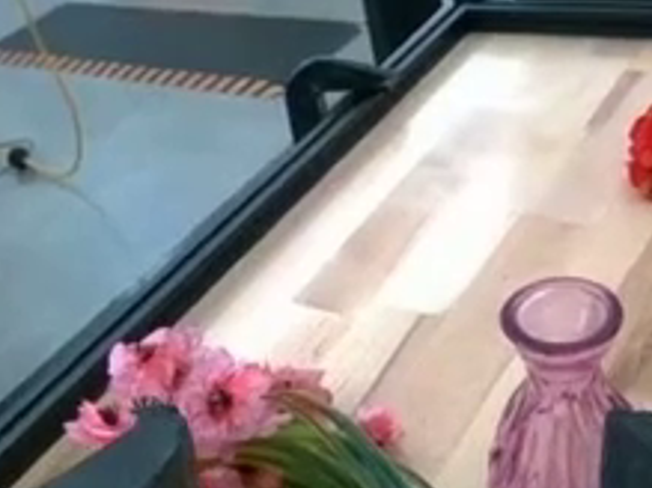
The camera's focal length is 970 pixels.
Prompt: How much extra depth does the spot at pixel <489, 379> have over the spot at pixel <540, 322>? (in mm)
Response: 140 mm

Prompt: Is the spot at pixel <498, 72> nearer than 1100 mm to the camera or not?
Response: yes

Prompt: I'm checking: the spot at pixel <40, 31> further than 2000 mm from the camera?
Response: yes

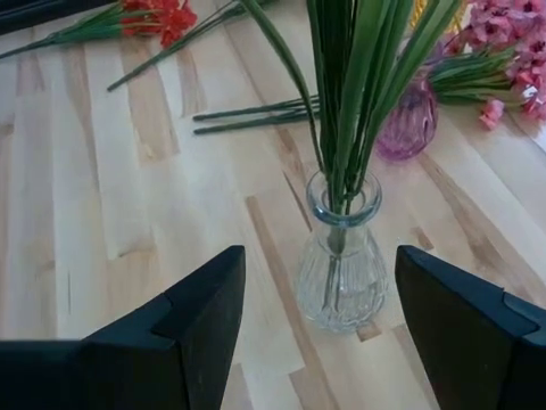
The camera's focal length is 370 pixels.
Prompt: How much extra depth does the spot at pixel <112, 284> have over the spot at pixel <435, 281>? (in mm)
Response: 243 mm

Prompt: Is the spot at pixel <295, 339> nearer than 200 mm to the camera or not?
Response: no

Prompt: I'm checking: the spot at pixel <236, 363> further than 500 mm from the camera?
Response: no

